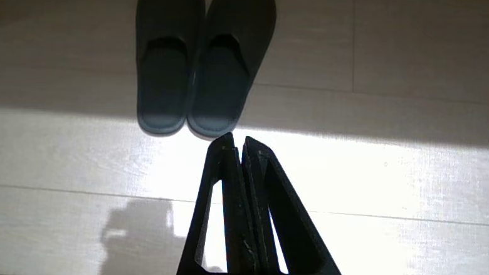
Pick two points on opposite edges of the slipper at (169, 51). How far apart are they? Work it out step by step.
True size ≈ 9.3 cm
Opposite edges: (137, 46), (195, 56)
Size in the image = √((195 − 137)² + (56 − 46)²) = 59 px
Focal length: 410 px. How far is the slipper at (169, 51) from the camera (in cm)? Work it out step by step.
Distance = focal length × true size / size in the image = 410 × 9.3 / 59 = 64.6 cm
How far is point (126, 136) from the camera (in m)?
0.63
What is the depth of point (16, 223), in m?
0.60
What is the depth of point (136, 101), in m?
0.64
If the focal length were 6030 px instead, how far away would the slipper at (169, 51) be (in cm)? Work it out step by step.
Distance = focal length × true size / size in the image = 6030 × 9.3 / 59 = 950.5 cm
